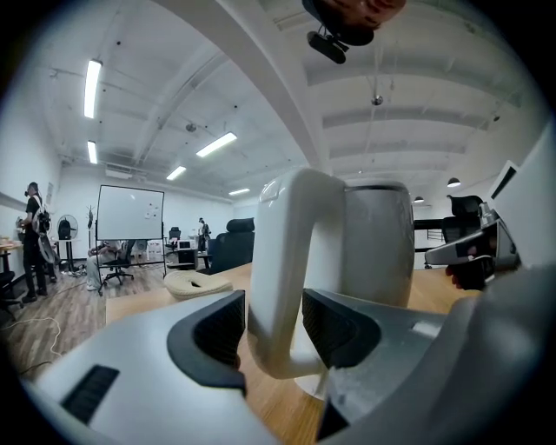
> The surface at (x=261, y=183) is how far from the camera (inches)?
252.2 in
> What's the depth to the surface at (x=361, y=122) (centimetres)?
243.0 cm
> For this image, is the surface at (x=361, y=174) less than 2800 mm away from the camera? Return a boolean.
false
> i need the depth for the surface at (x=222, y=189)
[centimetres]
638.8 cm
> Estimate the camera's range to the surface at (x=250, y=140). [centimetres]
356.0 cm
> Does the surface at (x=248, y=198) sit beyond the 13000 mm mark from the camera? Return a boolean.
false
